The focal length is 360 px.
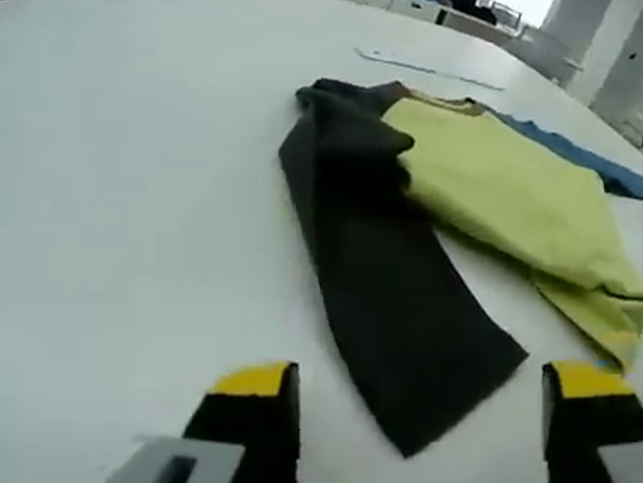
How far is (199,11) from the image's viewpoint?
519mm

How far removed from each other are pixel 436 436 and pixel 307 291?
8.9 centimetres

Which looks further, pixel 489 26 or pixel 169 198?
pixel 489 26

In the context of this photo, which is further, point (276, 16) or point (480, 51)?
point (480, 51)

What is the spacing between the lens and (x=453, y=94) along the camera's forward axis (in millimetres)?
451

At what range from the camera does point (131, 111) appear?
0.26 metres

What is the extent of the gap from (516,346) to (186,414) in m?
0.16

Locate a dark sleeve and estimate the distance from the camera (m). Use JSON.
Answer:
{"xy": [378, 276], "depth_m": 0.185}

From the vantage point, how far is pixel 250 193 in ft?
0.71

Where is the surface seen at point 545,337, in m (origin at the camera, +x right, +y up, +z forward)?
(0.125, -0.059, 0.173)

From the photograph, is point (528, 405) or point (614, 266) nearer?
point (528, 405)

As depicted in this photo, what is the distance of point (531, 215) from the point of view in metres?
0.23

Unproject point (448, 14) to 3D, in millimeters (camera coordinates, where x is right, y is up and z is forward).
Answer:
(878, 1756, 2234)

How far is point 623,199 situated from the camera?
350 mm

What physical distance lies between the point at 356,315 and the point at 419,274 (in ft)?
0.16

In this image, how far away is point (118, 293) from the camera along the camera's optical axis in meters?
0.15

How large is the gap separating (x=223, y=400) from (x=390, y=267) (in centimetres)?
12.0

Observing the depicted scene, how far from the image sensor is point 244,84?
0.32 m
